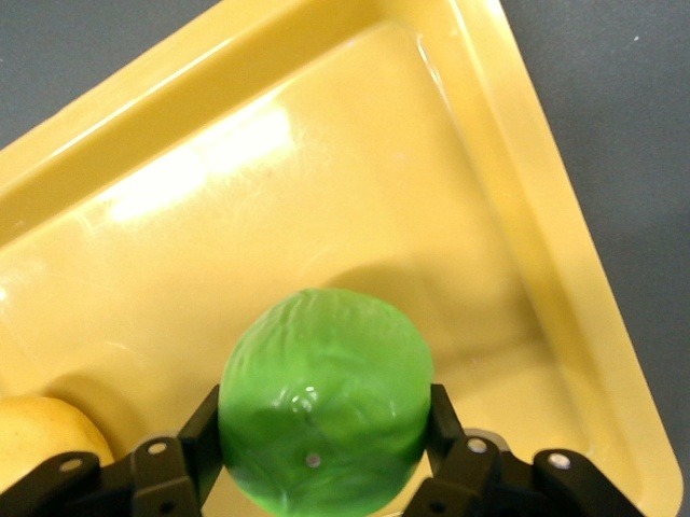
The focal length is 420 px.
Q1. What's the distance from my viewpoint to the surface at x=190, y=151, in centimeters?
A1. 18.0

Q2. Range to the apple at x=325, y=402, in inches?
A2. 4.4

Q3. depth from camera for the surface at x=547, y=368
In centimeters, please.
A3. 18.2

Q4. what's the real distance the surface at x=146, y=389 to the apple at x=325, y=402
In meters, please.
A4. 0.143

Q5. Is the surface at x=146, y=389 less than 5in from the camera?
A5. no

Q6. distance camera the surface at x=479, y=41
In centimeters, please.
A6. 13.3

